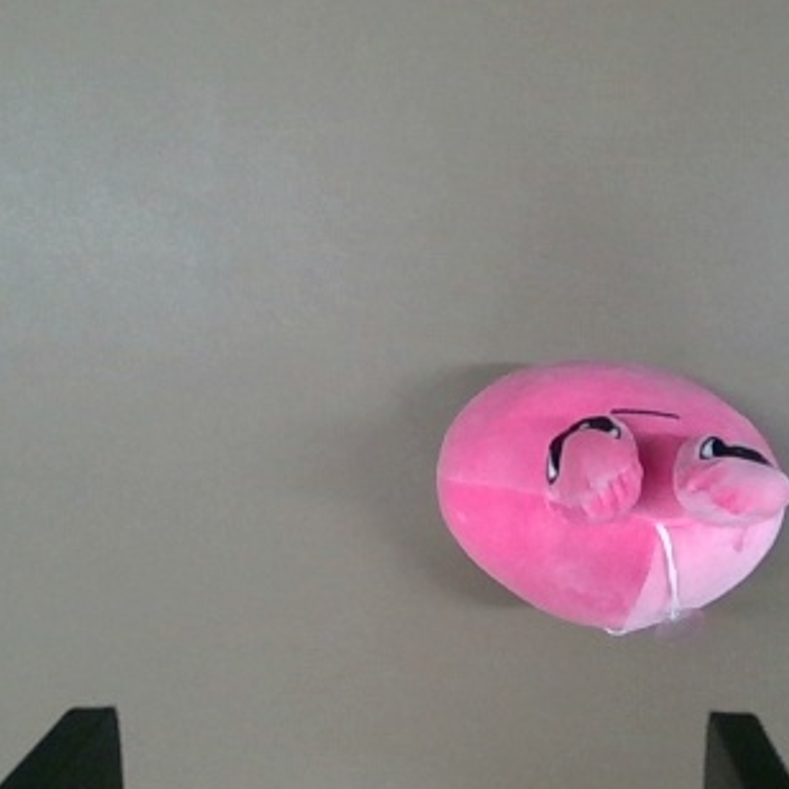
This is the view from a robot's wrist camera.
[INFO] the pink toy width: 18cm.
